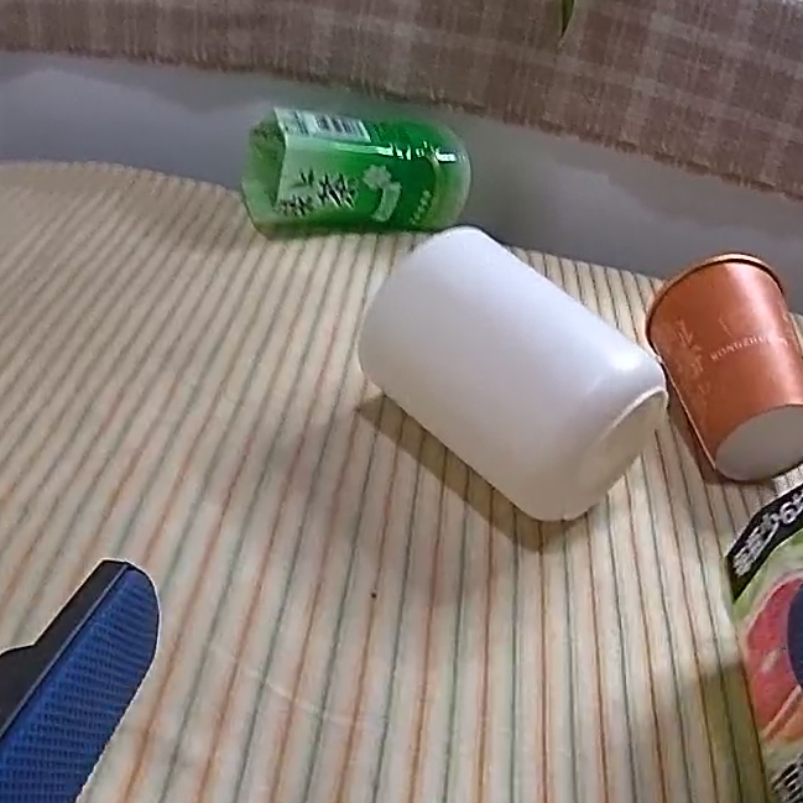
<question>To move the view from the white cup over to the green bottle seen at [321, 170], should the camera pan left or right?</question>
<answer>left</answer>
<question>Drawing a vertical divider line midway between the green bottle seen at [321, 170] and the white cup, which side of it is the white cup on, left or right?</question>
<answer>right</answer>
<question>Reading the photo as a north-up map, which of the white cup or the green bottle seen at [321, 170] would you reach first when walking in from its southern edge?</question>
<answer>the white cup</answer>
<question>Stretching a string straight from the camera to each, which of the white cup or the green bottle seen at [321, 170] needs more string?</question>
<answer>the green bottle</answer>
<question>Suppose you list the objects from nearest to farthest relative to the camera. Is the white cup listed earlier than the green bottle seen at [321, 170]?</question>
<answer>yes</answer>
